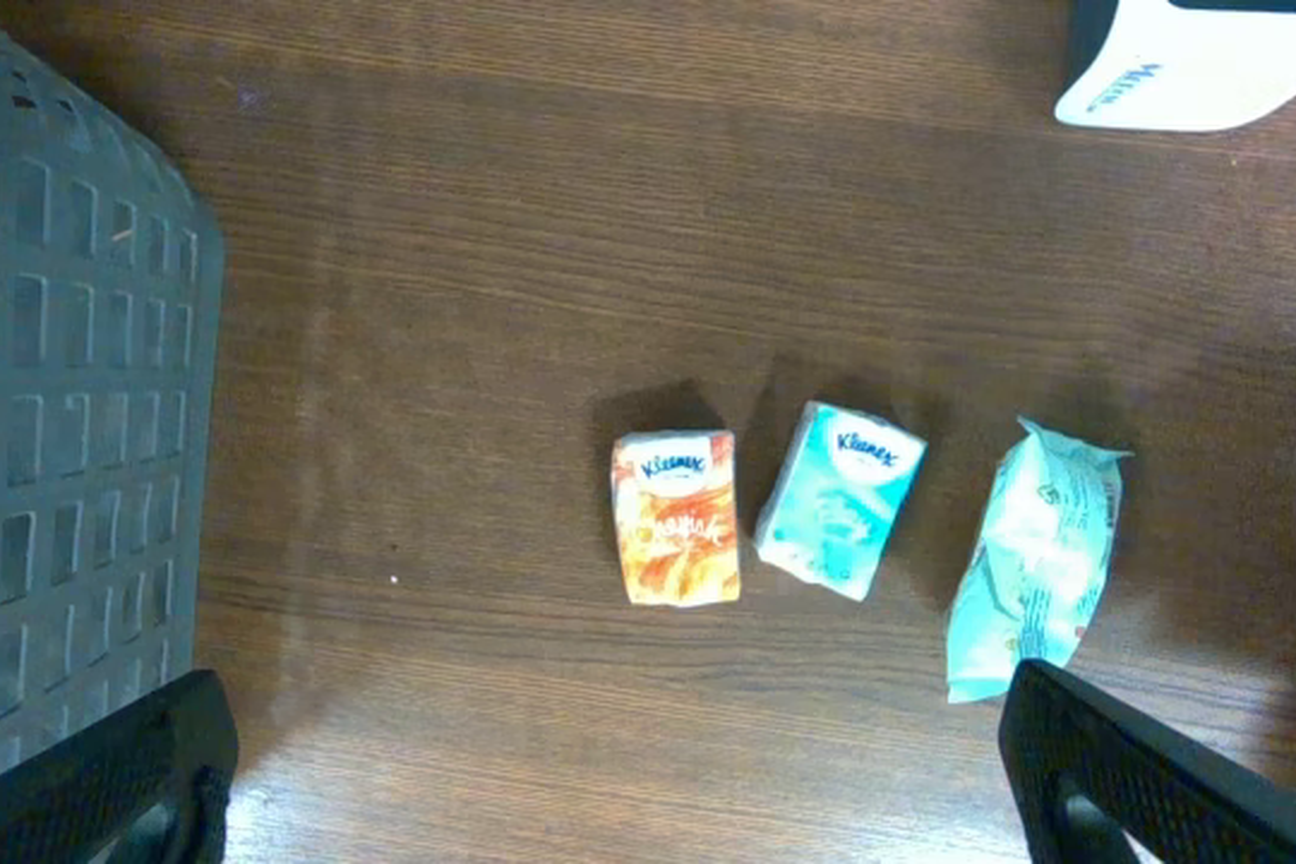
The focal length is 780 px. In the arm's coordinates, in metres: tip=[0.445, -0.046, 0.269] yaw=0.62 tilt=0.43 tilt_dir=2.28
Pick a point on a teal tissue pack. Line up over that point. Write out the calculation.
Teal tissue pack: at (853, 457)
Spot straight below the gripper: (644, 496)
Offset right in the picture: about 0.091 m
Offset up in the picture: about 0.020 m
Picture right, in the arm's axes = (cos(yaw), sin(yaw)) = (cos(0.62), sin(0.62)) = (0.814, 0.581)
Picture up, in the arm's axes = (-sin(yaw), cos(yaw)) = (-0.581, 0.814)
Move = offset right * picture right + offset up * picture up = 0.091 * (0.814, 0.581) + 0.020 * (-0.581, 0.814) = (0.062, 0.069) m
New position = tip + move = (0.445, -0.046) + (0.062, 0.069) = (0.507, 0.023) m
Length of the move = sqrt(0.062^2 + 0.069^2) = 0.093 m
Already lined up (within 0.02 m)? 0.093 >= 0.02, so no
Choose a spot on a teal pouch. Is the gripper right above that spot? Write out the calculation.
Teal pouch: at (1030, 591)
Spot straight below the gripper: (644, 496)
Offset right in the picture: about 0.162 m
Offset up in the picture: about -0.035 m
Picture right, in the arm's axes = (cos(yaw), sin(yaw)) = (cos(0.62), sin(0.62)) = (0.814, 0.581)
Picture up, in the arm's axes = (-sin(yaw), cos(yaw)) = (-0.581, 0.814)
Move = offset right * picture right + offset up * picture up = 0.162 * (0.814, 0.581) + (-0.035) * (-0.581, 0.814) = (0.152, 0.066) m
New position = tip + move = (0.445, -0.046) + (0.152, 0.066) = (0.597, 0.020) m
Length of the move = sqrt(0.152^2 + 0.066^2) = 0.166 m
Lined up (within 0.02 m)? 0.166 >= 0.02, so no
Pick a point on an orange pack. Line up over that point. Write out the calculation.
Orange pack: at (673, 466)
Spot straight below the gripper: (644, 496)
Offset right in the picture: about 0.013 m
Offset up in the picture: about 0.014 m
Picture right, in the arm's axes = (cos(yaw), sin(yaw)) = (cos(0.62), sin(0.62)) = (0.814, 0.581)
Picture up, in the arm's axes = (-sin(yaw), cos(yaw)) = (-0.581, 0.814)
Move = offset right * picture right + offset up * picture up = 0.013 * (0.814, 0.581) + 0.014 * (-0.581, 0.814) = (0.002, 0.019) m
New position = tip + move = (0.445, -0.046) + (0.002, 0.019) = (0.447, -0.027) m
Length of the move = sqrt(0.002^2 + 0.019^2) = 0.019 m
Already lined up (within 0.02 m)? 0.019 < 0.02, so yes
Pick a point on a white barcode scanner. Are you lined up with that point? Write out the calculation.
White barcode scanner: at (1184, 63)
Spot straight below the gripper: (644, 496)
Offset right in the picture: about 0.209 m
Offset up in the picture: about 0.177 m
Picture right, in the arm's axes = (cos(yaw), sin(yaw)) = (cos(0.62), sin(0.62)) = (0.814, 0.581)
Picture up, in the arm's axes = (-sin(yaw), cos(yaw)) = (-0.581, 0.814)
Move = offset right * picture right + offset up * picture up = 0.209 * (0.814, 0.581) + 0.177 * (-0.581, 0.814) = (0.067, 0.266) m
New position = tip + move = (0.445, -0.046) + (0.067, 0.266) = (0.512, 0.220) m
Length of the move = sqrt(0.067^2 + 0.266^2) = 0.274 m
Lined up (within 0.02 m)? 0.274 >= 0.02, so no
